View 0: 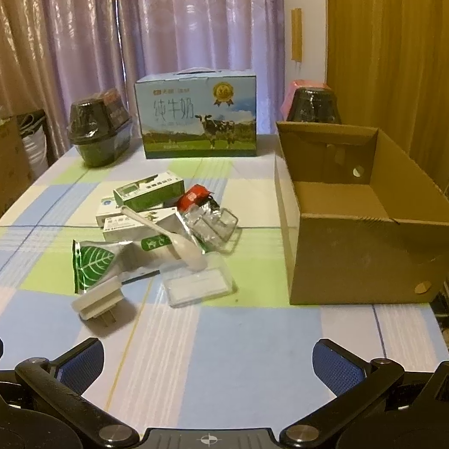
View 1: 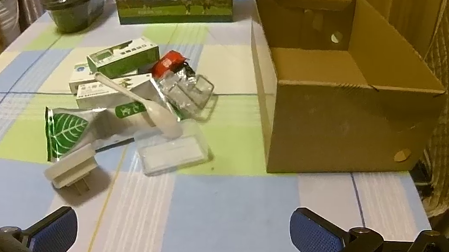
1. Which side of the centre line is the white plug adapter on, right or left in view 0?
left
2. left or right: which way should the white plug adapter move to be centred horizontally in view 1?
right
